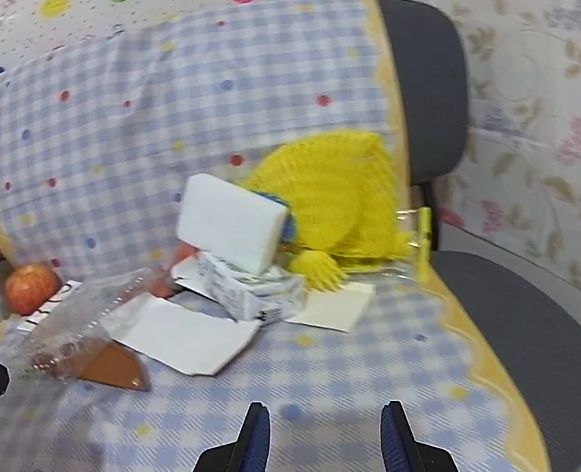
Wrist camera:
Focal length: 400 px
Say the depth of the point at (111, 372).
approx. 0.289 metres
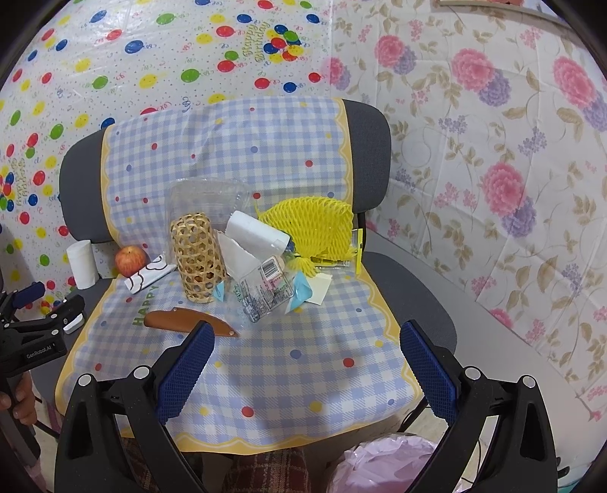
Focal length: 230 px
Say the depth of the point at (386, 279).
approx. 0.443 metres
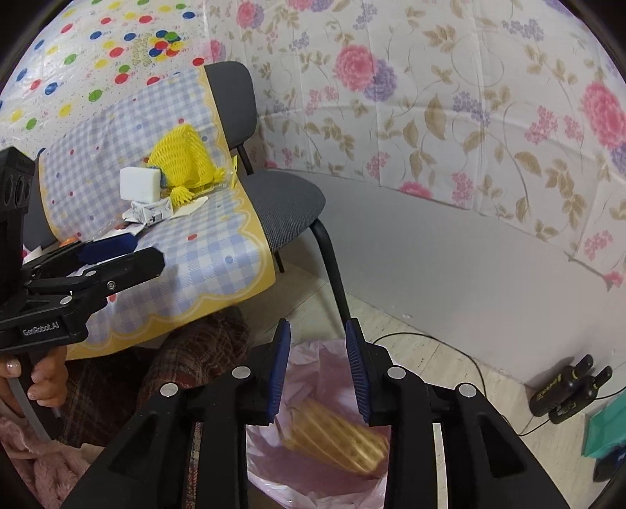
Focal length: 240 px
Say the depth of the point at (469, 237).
approx. 0.412 metres
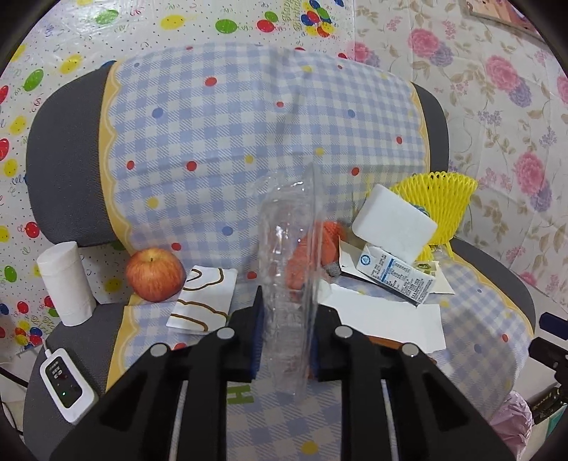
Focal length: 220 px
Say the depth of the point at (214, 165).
approx. 0.244 metres
